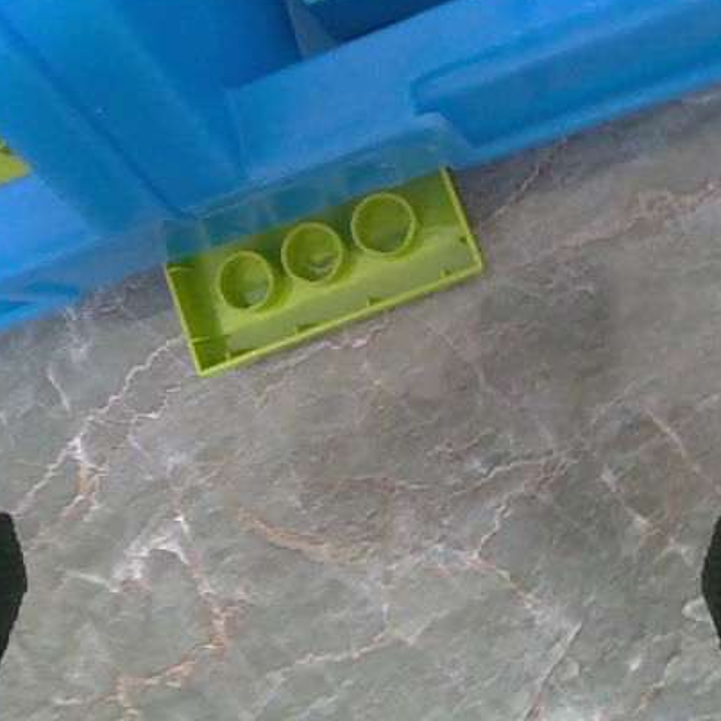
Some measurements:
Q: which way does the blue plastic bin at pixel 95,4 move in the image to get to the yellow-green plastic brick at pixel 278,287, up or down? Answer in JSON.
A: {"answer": "down"}
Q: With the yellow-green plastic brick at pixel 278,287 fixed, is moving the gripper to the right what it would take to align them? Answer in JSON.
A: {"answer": false}
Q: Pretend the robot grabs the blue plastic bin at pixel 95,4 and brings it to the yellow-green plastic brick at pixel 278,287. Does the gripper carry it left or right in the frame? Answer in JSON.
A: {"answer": "right"}
